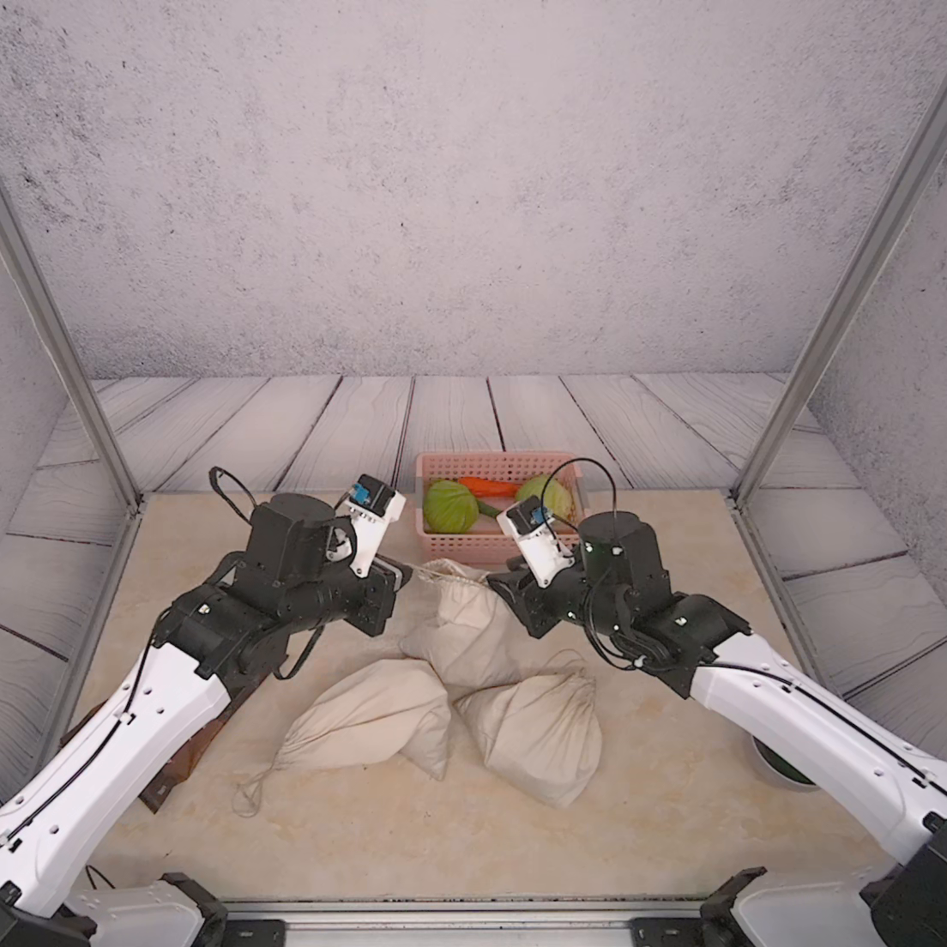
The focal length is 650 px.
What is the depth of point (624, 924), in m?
0.78
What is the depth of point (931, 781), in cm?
43.2
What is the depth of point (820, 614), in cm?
106.9
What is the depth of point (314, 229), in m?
0.91
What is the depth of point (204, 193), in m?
0.87
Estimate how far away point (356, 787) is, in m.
0.88
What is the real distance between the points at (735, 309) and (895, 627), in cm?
51.4
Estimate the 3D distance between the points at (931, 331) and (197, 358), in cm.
103.6
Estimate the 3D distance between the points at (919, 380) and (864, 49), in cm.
40.0
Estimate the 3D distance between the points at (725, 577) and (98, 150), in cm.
113.5
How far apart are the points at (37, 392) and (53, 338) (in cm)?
8.7
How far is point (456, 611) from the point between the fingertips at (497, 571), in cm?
6.9
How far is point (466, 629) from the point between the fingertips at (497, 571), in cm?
8.1
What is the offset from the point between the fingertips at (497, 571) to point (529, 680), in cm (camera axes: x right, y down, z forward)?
5.5, 15.0, 7.8
